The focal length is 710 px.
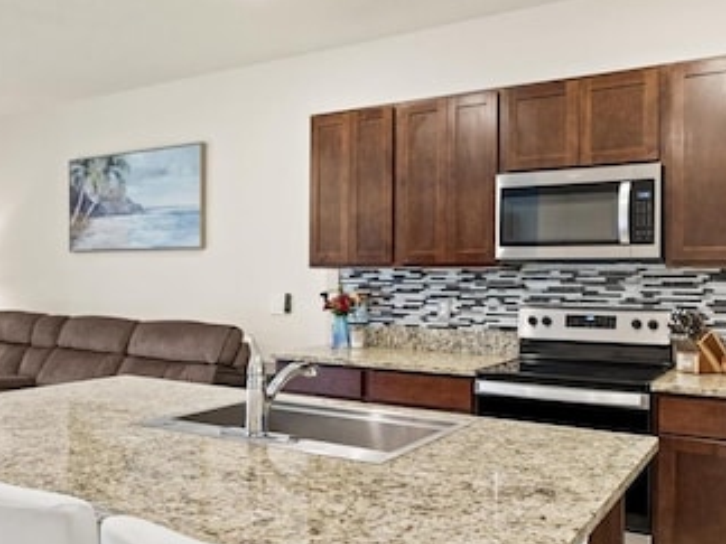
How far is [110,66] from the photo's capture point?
463cm

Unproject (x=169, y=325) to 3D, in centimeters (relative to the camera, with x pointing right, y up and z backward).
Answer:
(-127, -36, -468)

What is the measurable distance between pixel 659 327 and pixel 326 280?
6.21ft

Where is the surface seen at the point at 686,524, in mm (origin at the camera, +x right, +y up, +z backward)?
(1209, -946, -2598)

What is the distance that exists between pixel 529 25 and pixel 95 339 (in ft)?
11.6

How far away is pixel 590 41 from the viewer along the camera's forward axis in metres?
3.38

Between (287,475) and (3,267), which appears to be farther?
(3,267)

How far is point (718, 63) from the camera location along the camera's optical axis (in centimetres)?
278

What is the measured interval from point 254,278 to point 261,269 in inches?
3.3

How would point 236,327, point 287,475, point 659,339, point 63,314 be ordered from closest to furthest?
1. point 287,475
2. point 659,339
3. point 236,327
4. point 63,314

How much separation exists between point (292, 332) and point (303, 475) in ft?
9.59

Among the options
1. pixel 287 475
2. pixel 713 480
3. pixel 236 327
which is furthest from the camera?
pixel 236 327

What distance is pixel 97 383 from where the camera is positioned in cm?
266

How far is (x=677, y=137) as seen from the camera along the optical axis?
285 cm

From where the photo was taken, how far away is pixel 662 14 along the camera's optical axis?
126 inches

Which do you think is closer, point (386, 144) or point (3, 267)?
point (386, 144)

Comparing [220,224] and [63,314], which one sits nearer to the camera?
[220,224]

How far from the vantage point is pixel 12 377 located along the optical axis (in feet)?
17.0

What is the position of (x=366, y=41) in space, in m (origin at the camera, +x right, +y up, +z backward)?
(0.02, 1.31, -4.07)

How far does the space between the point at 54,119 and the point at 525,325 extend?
166 inches

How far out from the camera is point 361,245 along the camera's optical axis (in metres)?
3.68

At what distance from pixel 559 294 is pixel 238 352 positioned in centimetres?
201

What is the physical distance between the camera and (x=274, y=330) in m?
4.45
